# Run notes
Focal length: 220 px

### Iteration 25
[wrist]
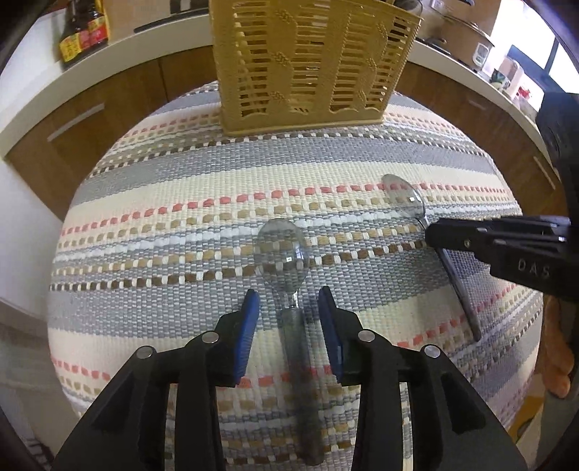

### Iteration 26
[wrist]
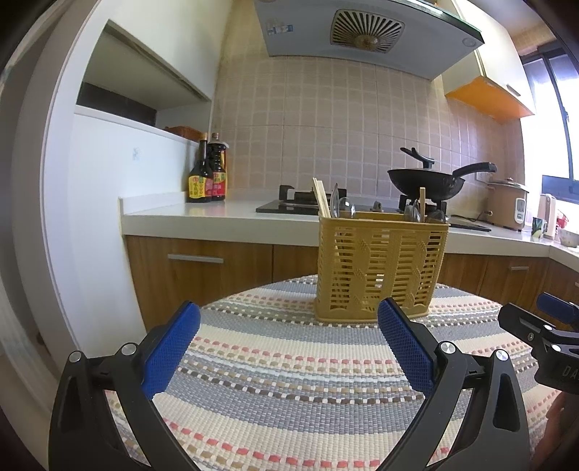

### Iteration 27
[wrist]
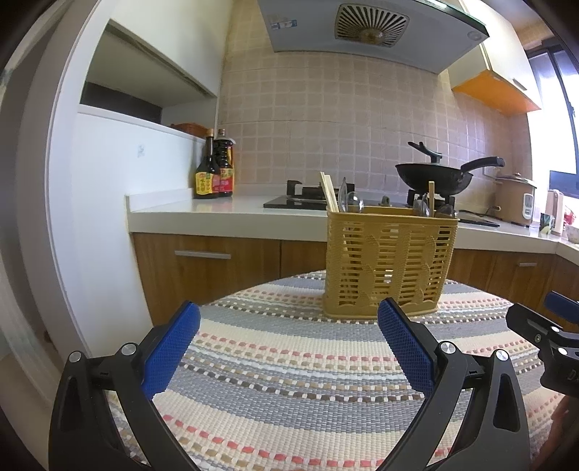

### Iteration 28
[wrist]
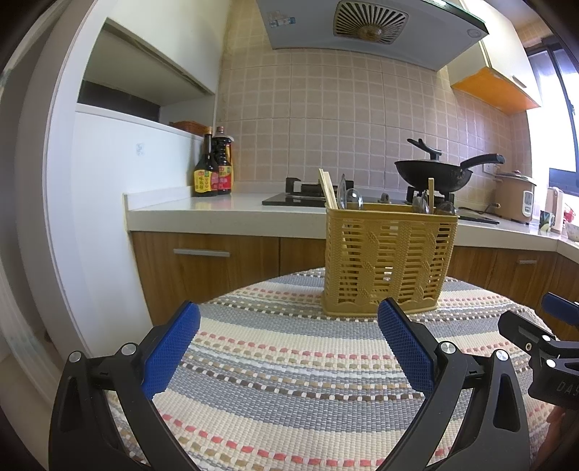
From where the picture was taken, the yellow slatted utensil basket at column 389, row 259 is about ten inches away.
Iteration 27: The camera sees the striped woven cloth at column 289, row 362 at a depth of eight inches.
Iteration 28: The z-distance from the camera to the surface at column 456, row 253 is seventeen inches.
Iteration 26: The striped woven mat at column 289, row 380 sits eight inches from the camera.
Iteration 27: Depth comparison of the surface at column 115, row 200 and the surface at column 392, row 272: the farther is the surface at column 115, row 200.
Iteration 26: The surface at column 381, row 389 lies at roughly seven inches from the camera.
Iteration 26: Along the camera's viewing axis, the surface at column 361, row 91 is thirty-four inches out.
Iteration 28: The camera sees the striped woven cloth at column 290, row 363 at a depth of eight inches.
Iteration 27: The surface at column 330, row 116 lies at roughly thirty-six inches from the camera.
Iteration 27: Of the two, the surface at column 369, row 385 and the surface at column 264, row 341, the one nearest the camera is the surface at column 369, row 385.
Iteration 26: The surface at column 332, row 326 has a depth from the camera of eleven inches.
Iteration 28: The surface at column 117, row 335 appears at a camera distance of sixteen inches.
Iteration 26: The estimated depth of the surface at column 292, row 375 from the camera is eight inches.
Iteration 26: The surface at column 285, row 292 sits fifteen inches from the camera.
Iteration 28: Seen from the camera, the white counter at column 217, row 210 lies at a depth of seventeen inches.
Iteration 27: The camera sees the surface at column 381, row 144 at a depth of thirty-six inches.
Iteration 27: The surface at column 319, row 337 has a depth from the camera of ten inches.
